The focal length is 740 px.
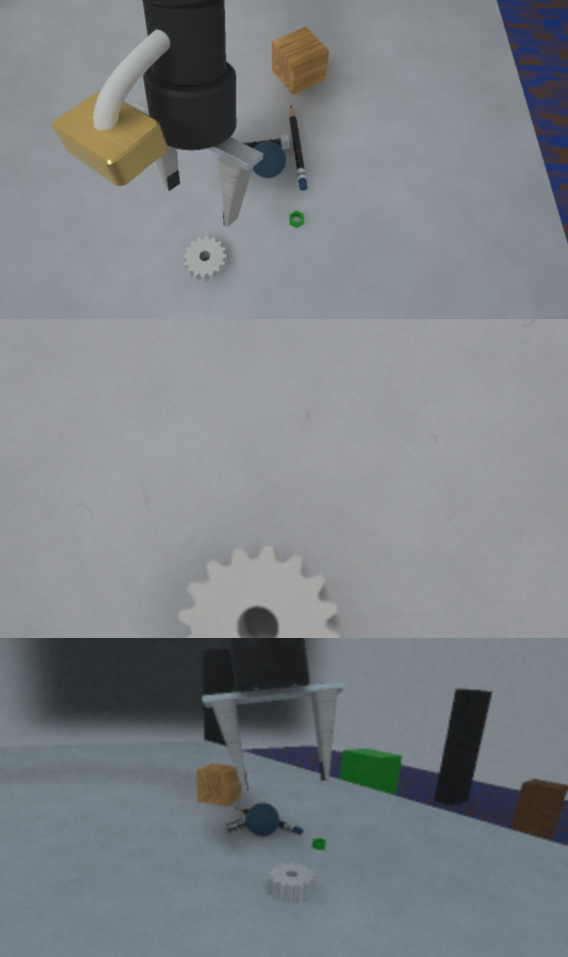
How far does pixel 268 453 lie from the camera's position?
224mm

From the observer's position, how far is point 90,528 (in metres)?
0.225

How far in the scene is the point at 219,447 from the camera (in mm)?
225

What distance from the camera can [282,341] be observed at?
227 millimetres

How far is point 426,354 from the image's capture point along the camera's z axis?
0.736 feet

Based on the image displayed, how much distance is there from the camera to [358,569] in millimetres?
220
